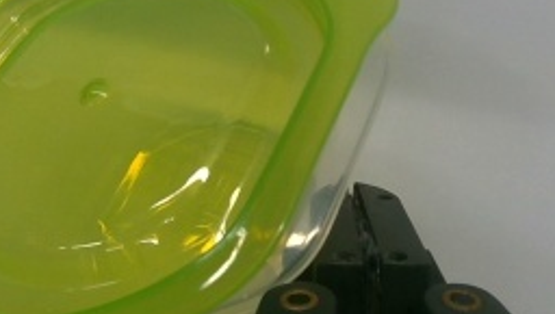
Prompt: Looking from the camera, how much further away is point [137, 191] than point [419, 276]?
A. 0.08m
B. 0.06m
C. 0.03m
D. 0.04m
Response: A

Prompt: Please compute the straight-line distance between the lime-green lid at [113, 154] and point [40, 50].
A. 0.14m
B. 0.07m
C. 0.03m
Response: B

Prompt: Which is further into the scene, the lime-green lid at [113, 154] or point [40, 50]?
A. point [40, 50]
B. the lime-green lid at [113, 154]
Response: A

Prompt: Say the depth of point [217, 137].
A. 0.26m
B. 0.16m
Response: B

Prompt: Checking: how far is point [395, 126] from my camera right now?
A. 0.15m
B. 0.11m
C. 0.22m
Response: A

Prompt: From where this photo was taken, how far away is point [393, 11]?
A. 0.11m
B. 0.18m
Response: B

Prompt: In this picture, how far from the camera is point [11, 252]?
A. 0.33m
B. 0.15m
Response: B

